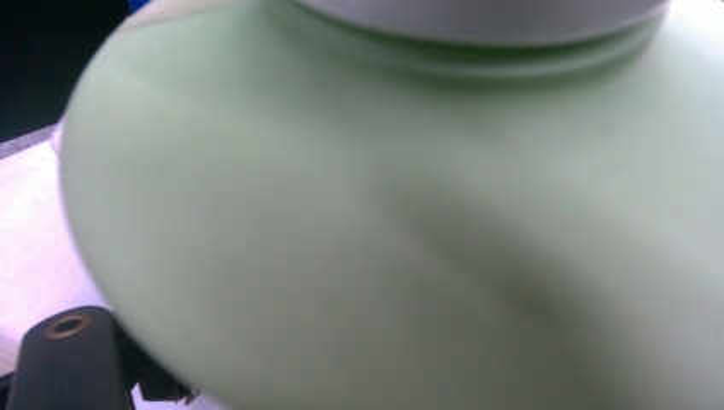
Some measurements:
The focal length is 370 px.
Prompt: Distance from the surface at x=33, y=158 to the surface at x=38, y=146 (m)? Just the number.
Response: 0.017

Prompt: Camera-to-surface at x=21, y=328 range (m)? Just the number.
Response: 0.253

Prompt: I'm trying to tell which is farther from the camera, the surface at x=50, y=299 or the surface at x=33, y=158.
Response: surface at x=33, y=158

Prompt: Report the depth value at the surface at x=72, y=246. I need it in m. Just the number.
Response: 0.295

Prompt: How far off is the surface at x=38, y=146 from whoever took this picture (m)? Just the number.
Response: 0.358

Prompt: How far does the surface at x=21, y=328 sit from the surface at x=50, y=299 (m)? Just the number.
Response: 0.023

